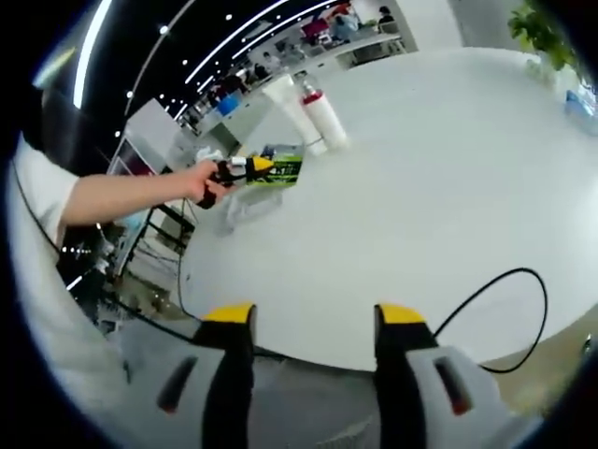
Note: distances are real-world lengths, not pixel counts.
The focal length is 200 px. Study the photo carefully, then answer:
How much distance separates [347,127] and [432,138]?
0.210 m

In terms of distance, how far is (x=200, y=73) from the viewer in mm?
3428

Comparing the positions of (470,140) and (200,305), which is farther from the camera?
(200,305)

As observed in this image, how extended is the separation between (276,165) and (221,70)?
17.961 ft

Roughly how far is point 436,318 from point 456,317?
0.070 feet

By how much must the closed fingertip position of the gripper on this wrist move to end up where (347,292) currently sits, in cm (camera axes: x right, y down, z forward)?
(2.9, 2.9, 8.5)

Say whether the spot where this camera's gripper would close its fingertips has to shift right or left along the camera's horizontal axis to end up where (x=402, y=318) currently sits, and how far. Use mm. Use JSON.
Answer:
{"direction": "right", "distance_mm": 34}

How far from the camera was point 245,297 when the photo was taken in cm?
28.5

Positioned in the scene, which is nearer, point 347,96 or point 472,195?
point 472,195

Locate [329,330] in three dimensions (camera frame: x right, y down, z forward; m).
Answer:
(0.019, 0.126, 0.195)

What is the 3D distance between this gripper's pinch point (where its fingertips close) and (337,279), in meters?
0.105

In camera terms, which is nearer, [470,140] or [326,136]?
[470,140]

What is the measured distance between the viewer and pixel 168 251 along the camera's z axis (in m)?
1.483

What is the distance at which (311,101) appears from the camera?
30.4cm

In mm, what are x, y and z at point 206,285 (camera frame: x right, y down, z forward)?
(-225, 143, 358)

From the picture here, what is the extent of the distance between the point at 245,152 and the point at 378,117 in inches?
20.42

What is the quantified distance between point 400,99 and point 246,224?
479 mm

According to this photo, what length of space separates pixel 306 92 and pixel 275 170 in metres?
0.180

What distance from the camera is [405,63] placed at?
1.829 ft

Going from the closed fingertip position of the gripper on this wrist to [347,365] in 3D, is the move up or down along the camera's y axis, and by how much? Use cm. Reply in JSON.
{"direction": "down", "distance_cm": 9.7}

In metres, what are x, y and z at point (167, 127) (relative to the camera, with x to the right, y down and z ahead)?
(-3.273, -2.059, 3.170)

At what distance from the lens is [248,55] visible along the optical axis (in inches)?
139.26

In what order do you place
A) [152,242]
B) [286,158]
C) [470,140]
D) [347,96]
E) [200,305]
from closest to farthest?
[470,140] < [200,305] < [286,158] < [347,96] < [152,242]

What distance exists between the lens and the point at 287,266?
28.0 cm

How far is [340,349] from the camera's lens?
0.176m

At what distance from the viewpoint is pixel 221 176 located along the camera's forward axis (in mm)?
371

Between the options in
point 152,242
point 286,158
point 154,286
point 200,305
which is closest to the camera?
point 200,305
